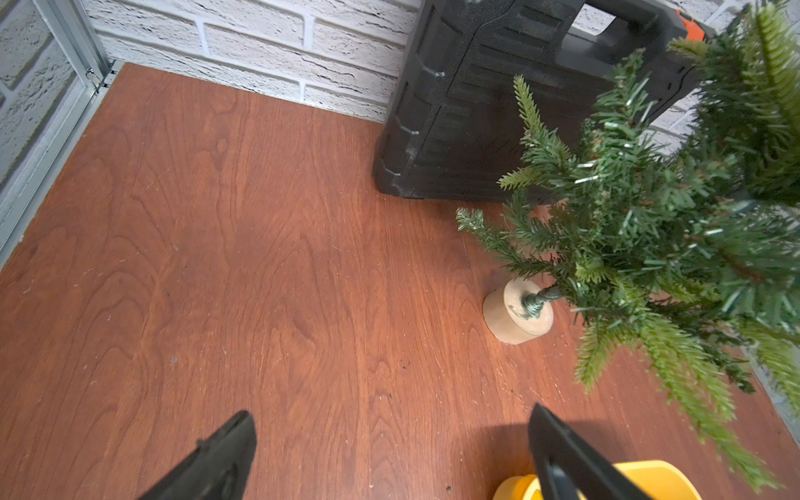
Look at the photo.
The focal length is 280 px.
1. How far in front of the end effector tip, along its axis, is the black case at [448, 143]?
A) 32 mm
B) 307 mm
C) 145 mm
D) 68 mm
B
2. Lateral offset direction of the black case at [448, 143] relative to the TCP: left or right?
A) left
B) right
B
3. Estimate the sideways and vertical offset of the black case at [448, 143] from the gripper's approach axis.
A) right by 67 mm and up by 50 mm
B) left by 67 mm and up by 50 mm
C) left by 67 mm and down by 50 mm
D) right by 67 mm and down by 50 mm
A
